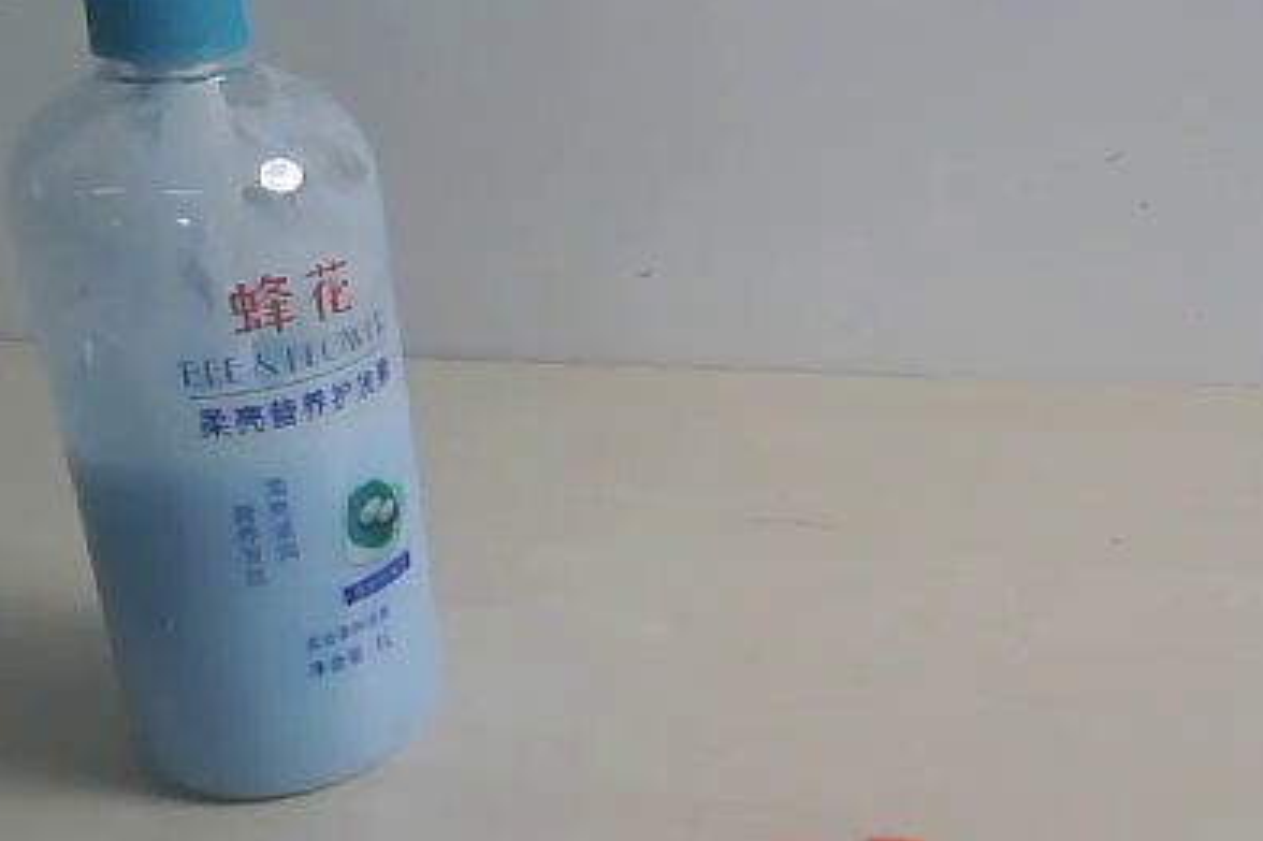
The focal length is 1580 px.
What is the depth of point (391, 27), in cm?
64.1
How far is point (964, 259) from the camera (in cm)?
67.2
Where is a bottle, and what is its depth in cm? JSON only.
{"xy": [194, 191], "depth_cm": 36.8}
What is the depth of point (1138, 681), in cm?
49.6
